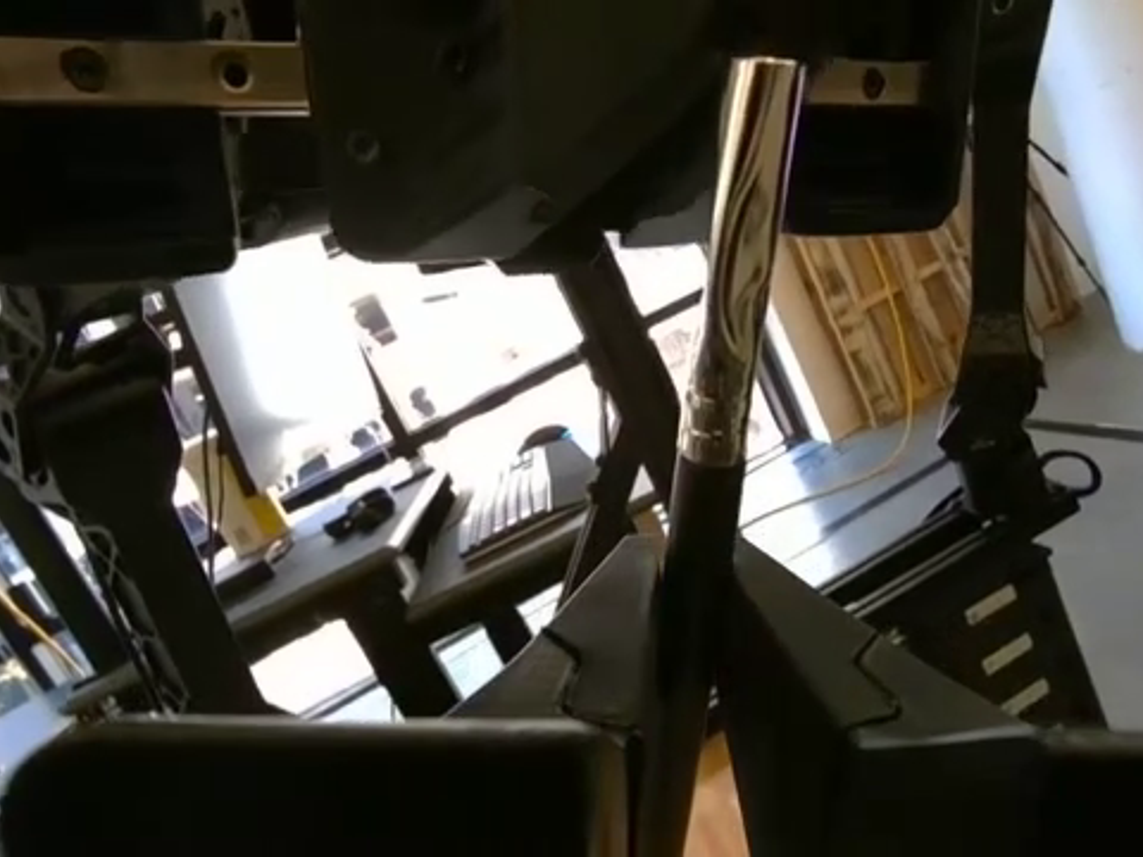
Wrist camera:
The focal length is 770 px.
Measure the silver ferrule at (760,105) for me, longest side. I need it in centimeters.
about 4.1 cm
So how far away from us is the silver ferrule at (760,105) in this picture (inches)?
about 2.9 in
